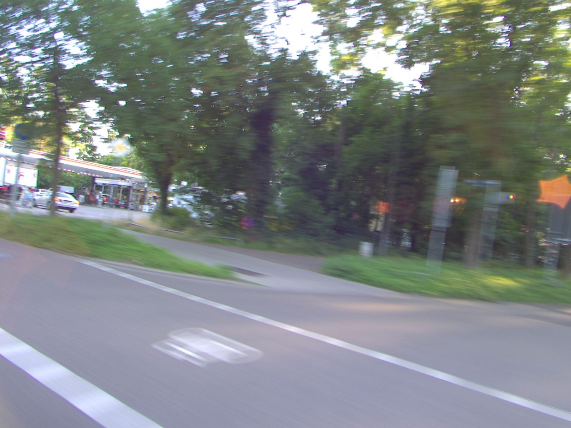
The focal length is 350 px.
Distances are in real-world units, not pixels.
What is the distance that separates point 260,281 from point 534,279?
13.3 m

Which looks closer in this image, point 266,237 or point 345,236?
point 266,237

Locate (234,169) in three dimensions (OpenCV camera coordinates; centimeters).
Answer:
(-325, -272, 2276)

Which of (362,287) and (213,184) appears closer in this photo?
(362,287)

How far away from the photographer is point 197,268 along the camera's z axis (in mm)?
8640

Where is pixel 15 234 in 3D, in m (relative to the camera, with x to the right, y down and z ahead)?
(-7.81, 0.58, 10.56)

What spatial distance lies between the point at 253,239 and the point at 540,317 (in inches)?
490

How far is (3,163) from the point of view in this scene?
115 ft

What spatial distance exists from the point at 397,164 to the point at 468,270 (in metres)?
10.3

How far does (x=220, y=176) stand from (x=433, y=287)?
528 inches

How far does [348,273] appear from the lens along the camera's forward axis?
1161 centimetres

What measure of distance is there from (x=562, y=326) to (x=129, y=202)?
54.9 meters

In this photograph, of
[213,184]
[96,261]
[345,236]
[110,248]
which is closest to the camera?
[96,261]

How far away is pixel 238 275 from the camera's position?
9.13 m

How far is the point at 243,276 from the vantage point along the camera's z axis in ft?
31.1

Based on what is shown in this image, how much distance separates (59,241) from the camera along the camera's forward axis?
950 cm

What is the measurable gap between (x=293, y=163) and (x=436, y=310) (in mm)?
20002

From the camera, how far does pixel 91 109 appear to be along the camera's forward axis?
1286cm

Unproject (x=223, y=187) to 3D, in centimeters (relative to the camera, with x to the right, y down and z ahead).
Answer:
(-336, -140, 1933)

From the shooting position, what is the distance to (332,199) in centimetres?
2382

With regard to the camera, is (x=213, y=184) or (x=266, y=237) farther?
(x=213, y=184)

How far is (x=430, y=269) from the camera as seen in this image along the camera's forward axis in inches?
475

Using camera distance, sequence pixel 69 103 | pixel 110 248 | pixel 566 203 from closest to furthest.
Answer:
pixel 110 248 < pixel 69 103 < pixel 566 203
